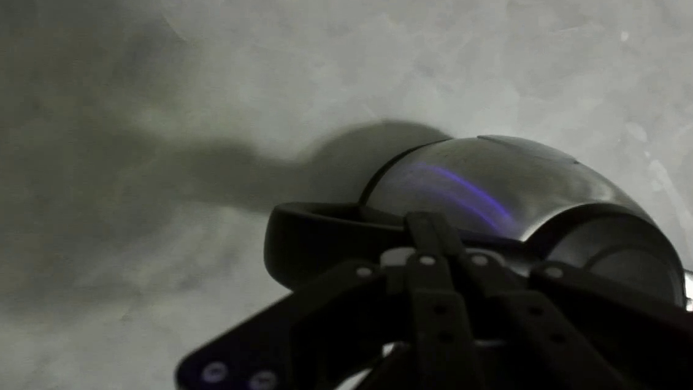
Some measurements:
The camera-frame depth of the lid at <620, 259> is 20.3 cm.
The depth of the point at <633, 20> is 40.8 cm.
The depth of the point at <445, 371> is 7.8 cm.
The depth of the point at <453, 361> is 8.1 cm.
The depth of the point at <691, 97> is 41.8 cm.
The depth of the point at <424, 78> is 39.8 cm.
